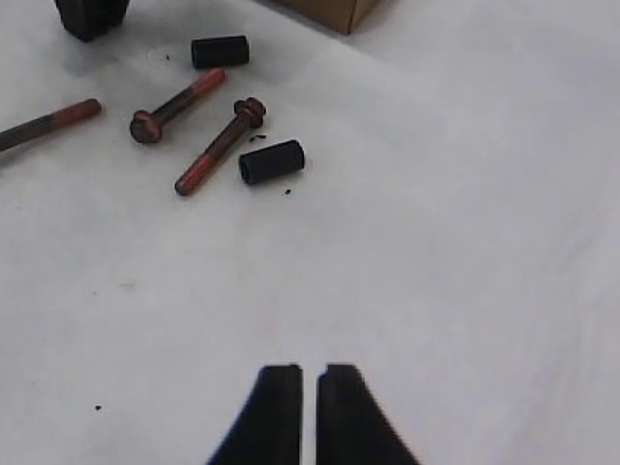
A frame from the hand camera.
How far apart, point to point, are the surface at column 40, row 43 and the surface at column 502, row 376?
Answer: The distance of the surface at column 40, row 43 from the surface at column 502, row 376 is about 13.3 inches.
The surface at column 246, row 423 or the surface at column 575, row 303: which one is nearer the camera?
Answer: For the surface at column 246, row 423 versus the surface at column 575, row 303, closer to the camera is the surface at column 246, row 423.
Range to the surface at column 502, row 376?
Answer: The camera is separated from the surface at column 502, row 376 by 14.6 inches.
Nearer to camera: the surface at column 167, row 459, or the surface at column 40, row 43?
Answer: In this photo, of the surface at column 167, row 459 and the surface at column 40, row 43, the one closer to the camera is the surface at column 167, row 459.
